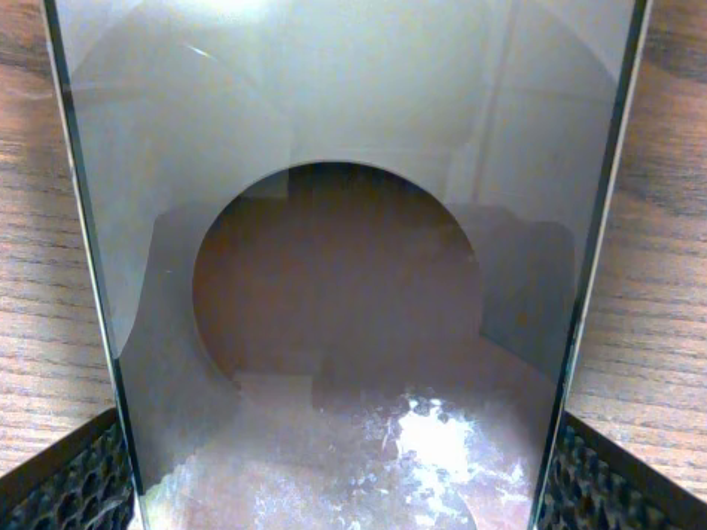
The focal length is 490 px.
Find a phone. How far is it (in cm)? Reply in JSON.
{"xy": [344, 154], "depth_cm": 7.0}
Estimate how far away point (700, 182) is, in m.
0.077
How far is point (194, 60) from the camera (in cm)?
6.6
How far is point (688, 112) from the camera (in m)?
0.073
